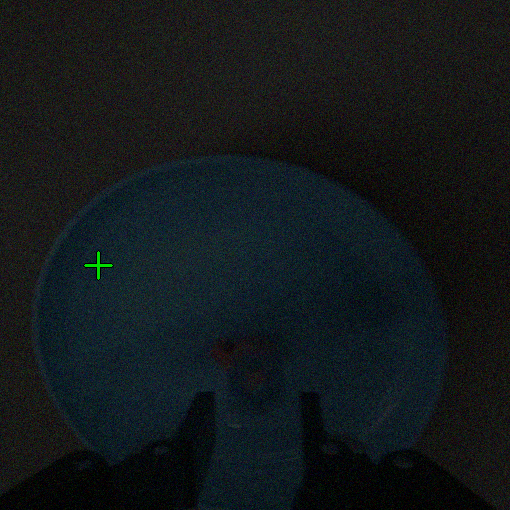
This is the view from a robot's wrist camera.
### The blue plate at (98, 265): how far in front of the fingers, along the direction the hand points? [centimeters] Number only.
4.1

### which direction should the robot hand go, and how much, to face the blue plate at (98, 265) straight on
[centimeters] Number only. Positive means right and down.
[-7.9, -5.6]

